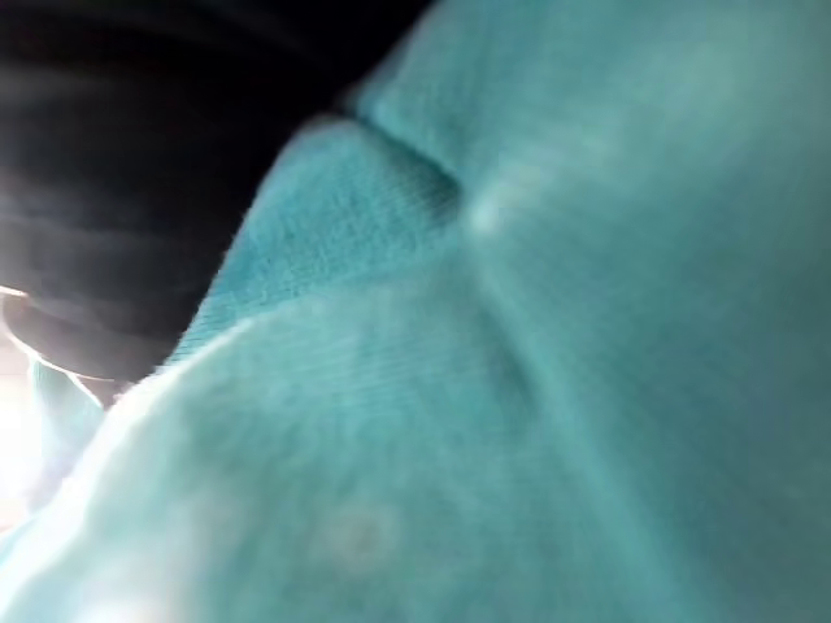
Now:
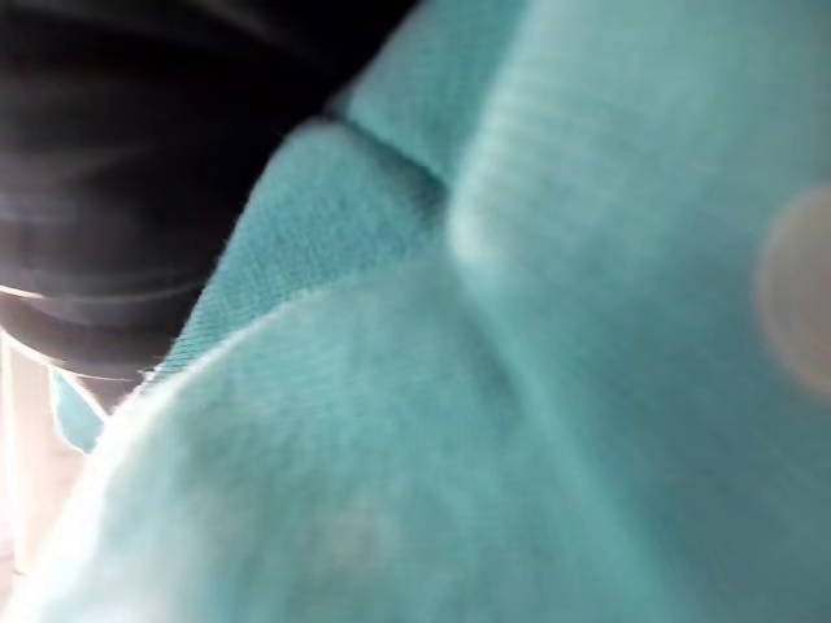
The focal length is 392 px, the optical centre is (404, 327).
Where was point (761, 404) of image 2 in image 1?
out of view
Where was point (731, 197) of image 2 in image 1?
out of view
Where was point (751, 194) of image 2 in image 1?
out of view
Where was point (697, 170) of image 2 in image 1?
out of view
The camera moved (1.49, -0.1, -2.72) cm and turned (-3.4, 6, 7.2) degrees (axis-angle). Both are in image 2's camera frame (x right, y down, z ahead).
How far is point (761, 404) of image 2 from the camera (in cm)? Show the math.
In image 1: out of view, so can't triangulate
Depth ≈ 3.8 cm
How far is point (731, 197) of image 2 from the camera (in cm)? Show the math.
In image 1: out of view, so can't triangulate
Depth ≈ 3.9 cm
